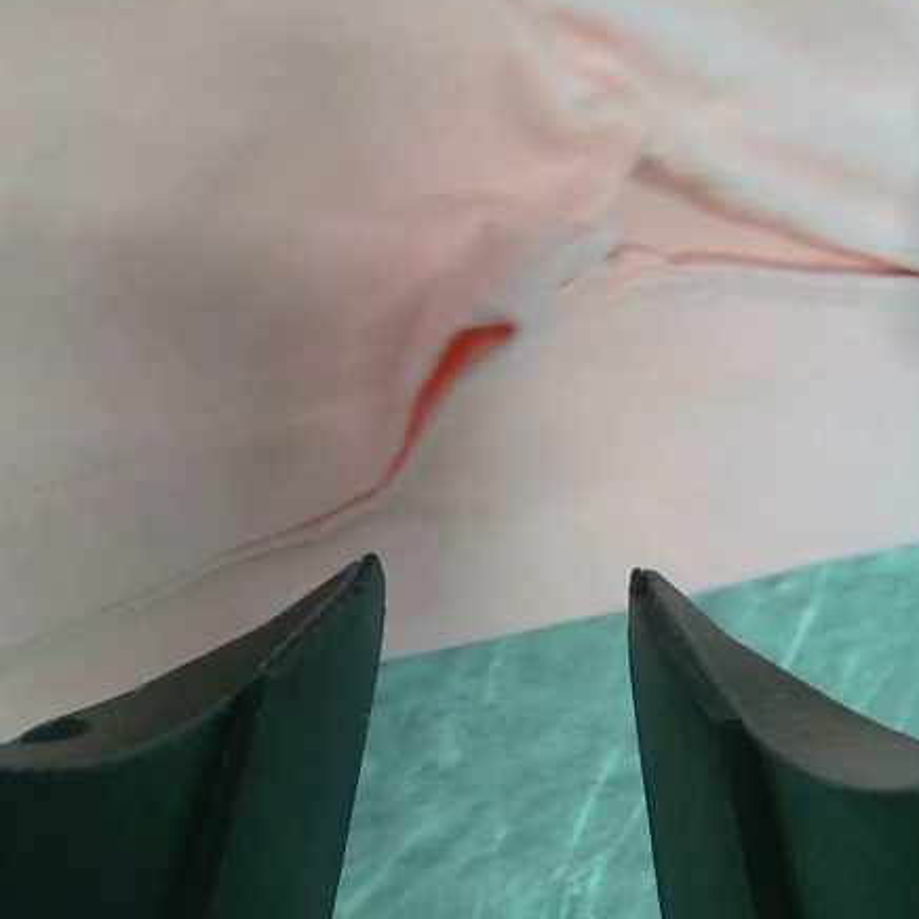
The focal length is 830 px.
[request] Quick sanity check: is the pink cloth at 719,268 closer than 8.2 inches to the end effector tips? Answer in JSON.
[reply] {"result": true}
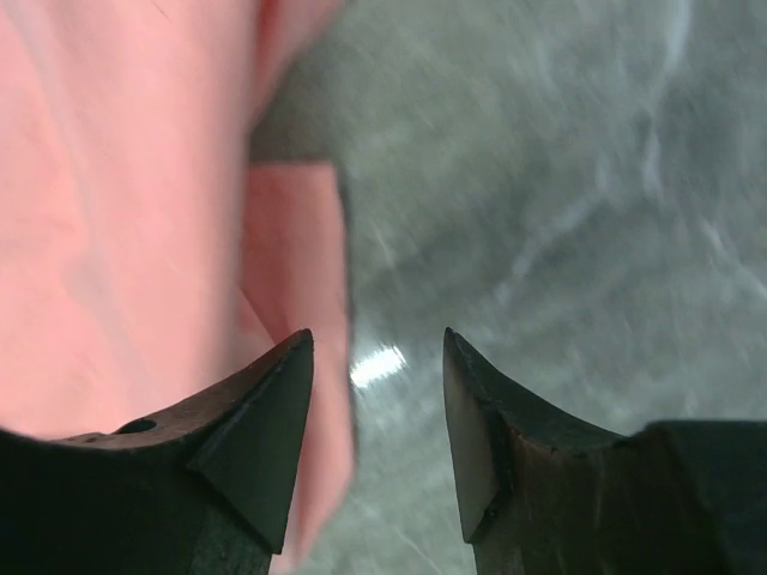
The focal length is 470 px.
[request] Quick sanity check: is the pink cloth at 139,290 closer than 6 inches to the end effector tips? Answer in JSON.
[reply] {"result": true}
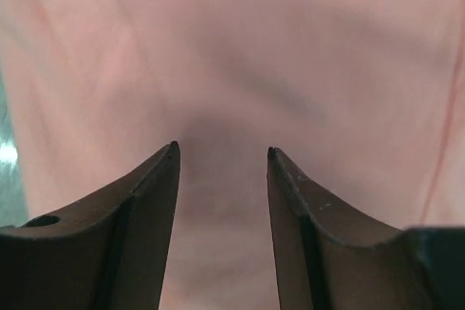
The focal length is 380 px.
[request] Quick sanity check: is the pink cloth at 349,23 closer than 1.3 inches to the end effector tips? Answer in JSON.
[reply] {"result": false}
